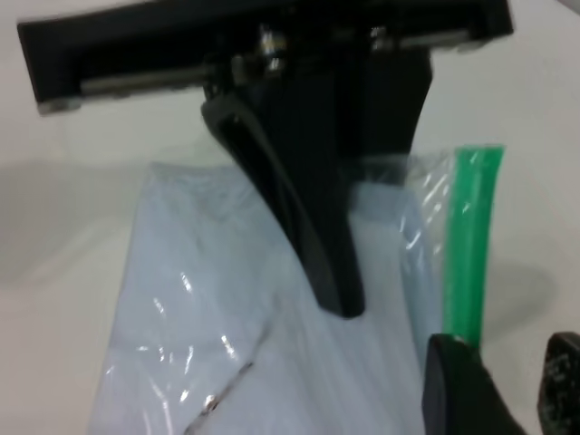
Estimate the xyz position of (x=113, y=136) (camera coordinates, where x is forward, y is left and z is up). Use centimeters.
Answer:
(44.8, 13.9, 7.0)

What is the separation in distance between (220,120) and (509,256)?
0.725ft

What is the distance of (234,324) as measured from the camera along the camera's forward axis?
0.33 metres

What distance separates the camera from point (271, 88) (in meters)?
0.13

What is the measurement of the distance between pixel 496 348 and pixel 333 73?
0.20 metres

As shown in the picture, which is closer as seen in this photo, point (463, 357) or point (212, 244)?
point (463, 357)

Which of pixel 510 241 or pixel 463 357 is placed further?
pixel 510 241

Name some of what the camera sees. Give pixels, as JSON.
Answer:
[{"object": "strip", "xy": [470, 244]}]

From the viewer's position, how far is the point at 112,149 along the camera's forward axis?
0.44 meters

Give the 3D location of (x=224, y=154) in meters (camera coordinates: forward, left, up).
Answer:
(0.411, 0.045, 0.051)

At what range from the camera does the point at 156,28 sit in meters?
0.13

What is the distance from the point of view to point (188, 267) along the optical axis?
0.36 m

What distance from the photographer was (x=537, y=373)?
277 millimetres

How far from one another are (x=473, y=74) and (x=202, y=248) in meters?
0.23

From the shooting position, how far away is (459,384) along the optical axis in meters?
0.10

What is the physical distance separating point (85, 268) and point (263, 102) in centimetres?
28.4

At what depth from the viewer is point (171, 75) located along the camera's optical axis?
14.3 centimetres

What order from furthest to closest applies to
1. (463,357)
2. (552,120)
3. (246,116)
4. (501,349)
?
(552,120) > (501,349) > (246,116) > (463,357)
